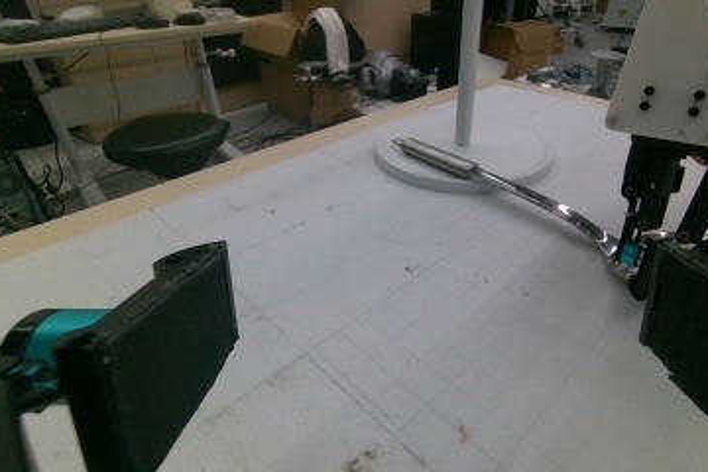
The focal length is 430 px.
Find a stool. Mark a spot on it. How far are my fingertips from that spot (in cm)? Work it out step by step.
Where the fingertips would meet: pixel (431, 264), depth: about 11.4 cm
Stool: pixel (164, 144), depth: about 107.5 cm
Forward = object depth - fingertip depth = 107.5 - 11.4 = 96.1 cm
Right of the fingertips: about -59.5 cm
Down from the fingertips: about -24.0 cm
Total distance = sqrt(forward^2 + right^2 + down^2) = sqrt(96.1^2 + (-59.5)^2 + (-24.0)^2) = 115.5 cm
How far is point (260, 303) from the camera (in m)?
0.31
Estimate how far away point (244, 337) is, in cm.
27.9
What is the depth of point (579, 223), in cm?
36.4
